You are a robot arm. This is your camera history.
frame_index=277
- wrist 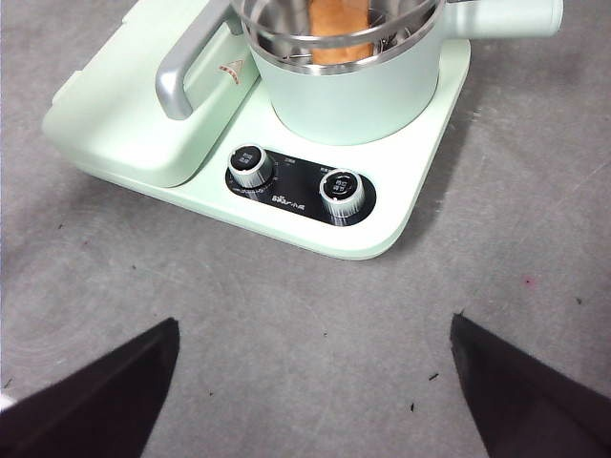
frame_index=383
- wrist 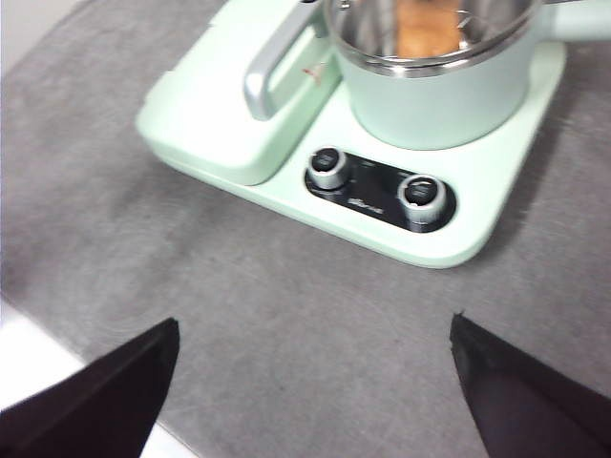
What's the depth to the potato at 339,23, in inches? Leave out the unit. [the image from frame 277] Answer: 12.8
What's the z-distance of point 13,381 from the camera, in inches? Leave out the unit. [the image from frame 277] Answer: 15.1
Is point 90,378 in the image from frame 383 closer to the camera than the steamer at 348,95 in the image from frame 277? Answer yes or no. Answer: yes
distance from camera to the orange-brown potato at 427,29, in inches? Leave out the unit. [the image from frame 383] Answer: 12.6
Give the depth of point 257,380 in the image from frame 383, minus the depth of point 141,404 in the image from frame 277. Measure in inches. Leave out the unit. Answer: 10.4
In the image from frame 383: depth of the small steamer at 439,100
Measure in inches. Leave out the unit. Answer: 12.5
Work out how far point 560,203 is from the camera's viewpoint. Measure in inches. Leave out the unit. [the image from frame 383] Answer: 14.6
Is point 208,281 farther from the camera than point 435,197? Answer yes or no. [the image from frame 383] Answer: yes
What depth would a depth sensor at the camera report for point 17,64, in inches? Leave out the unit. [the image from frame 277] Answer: 24.8
